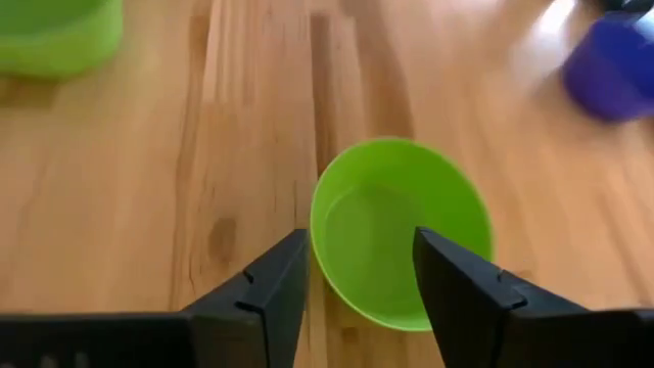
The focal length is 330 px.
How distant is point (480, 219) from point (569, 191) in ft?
0.51

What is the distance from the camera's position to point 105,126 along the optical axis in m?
0.22

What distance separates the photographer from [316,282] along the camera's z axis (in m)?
0.22

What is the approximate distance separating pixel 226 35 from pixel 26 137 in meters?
0.16

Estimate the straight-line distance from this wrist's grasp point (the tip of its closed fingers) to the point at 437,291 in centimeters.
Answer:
3.0

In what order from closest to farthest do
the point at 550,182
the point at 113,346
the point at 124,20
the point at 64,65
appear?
the point at 113,346 → the point at 64,65 → the point at 124,20 → the point at 550,182

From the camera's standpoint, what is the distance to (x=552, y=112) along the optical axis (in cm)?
33.7

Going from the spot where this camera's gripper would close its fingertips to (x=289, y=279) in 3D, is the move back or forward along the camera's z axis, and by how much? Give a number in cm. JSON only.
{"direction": "back", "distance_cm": 3.5}

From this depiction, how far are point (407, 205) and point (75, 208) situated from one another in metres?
0.22

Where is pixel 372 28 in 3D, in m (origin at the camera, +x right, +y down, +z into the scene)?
(0.039, -0.154, 0.323)

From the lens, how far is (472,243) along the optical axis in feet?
0.69

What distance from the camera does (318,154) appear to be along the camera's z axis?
0.26m

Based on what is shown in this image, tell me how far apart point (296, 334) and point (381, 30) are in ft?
1.02

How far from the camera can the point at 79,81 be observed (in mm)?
232

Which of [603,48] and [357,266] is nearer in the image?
[357,266]

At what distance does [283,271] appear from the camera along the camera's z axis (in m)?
0.07

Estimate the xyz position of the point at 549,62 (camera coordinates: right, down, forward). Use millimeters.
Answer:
(243, -137, 367)

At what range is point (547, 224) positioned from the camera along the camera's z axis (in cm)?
28.0

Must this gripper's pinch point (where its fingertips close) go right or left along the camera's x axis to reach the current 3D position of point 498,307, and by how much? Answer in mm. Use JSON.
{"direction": "right", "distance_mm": 20}

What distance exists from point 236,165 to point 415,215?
0.447 feet

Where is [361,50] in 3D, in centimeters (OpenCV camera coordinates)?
(2.6, -12.5, 30.8)

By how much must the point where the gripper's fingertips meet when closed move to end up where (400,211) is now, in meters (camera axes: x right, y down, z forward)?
(0.039, 0.001, 0.138)

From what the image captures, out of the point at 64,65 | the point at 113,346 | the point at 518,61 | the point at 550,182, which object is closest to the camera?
the point at 113,346

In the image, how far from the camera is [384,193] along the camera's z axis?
0.25m

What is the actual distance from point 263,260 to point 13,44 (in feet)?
0.72

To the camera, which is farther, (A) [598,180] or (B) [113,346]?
(A) [598,180]

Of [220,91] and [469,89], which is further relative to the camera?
[469,89]
